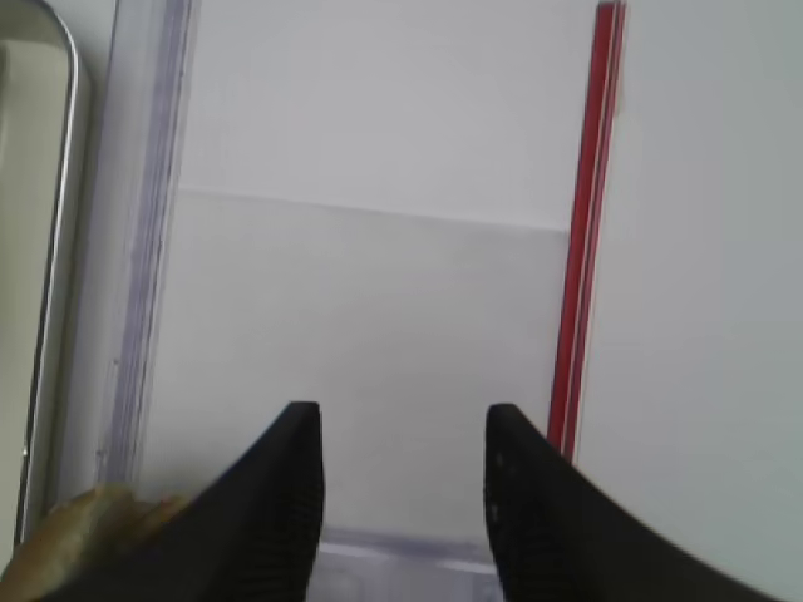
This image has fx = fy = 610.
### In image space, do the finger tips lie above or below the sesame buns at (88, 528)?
above

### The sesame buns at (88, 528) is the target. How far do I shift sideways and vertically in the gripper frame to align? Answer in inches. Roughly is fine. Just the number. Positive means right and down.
-3, 2

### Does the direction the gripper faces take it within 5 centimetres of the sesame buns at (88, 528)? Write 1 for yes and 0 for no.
0

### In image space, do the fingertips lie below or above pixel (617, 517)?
above

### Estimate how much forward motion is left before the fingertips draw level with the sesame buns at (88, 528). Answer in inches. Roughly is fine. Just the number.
1

